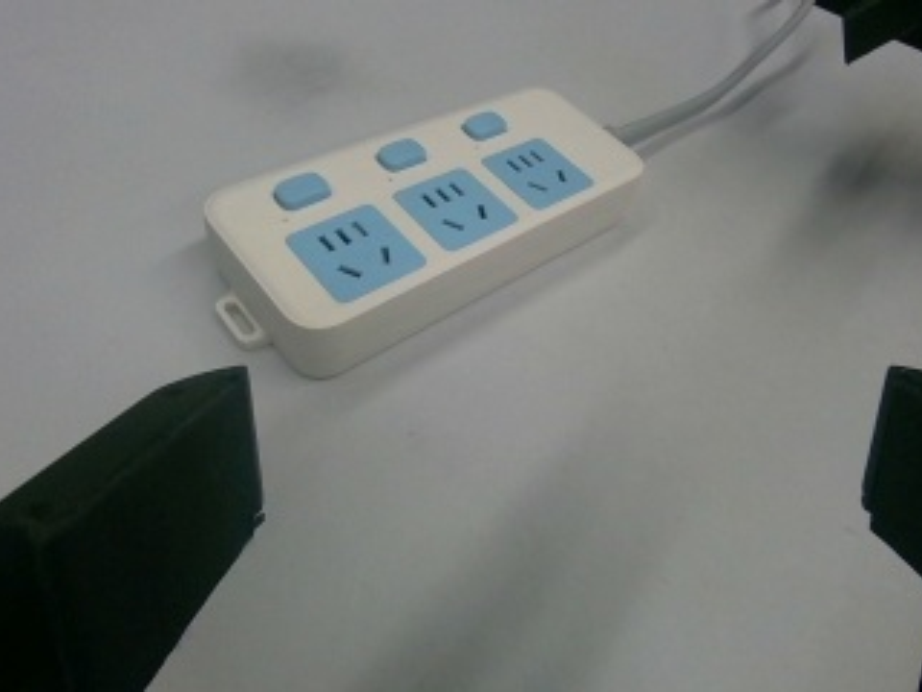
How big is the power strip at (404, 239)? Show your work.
Actual span ≈ 17.5 cm
Opposite edges: (220, 301), (641, 160)
Span in pixels = sqrt((641 - 220)^2 + (301 - 160)^2) = 444 px
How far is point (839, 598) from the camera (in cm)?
19.4
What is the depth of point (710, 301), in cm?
26.5
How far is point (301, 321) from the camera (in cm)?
18.6
